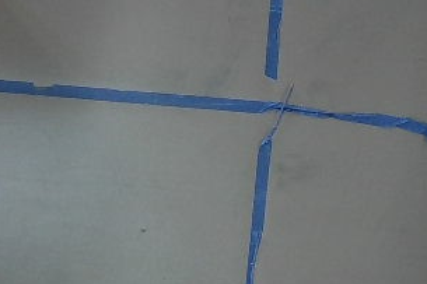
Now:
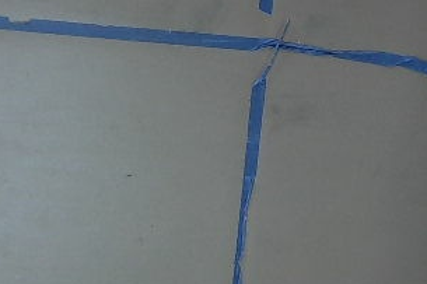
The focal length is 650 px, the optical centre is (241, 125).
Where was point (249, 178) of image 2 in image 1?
[257, 233]
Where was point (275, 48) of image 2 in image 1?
[280, 110]
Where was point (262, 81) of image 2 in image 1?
[268, 142]
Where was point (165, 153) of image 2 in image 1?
[177, 209]
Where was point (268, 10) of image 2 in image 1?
[273, 76]
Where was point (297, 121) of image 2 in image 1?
[301, 178]
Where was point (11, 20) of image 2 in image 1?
[36, 85]
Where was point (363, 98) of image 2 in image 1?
[363, 157]
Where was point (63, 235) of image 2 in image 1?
out of view
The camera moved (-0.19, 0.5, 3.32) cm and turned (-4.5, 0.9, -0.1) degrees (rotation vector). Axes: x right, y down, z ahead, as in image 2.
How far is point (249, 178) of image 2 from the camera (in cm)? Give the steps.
Match in image 1: (257, 233)
Lens distortion: small
With the camera's turn undone = (257, 233) rotated by (4.5, -0.9, 0.1) degrees = (247, 181)
Parallax in y = 181 - 178 = 3 px, too small to triangulate
Estimated depth ≈ 50.1 cm
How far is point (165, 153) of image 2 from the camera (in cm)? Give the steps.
Match in image 1: (177, 209)
Lens distortion: small
With the camera's turn undone = (177, 209) rotated by (4.5, -0.9, 0.1) degrees = (167, 157)
Parallax in y = 157 - 153 = 4 px, too small to triangulate
Estimated depth ≈ 49.9 cm
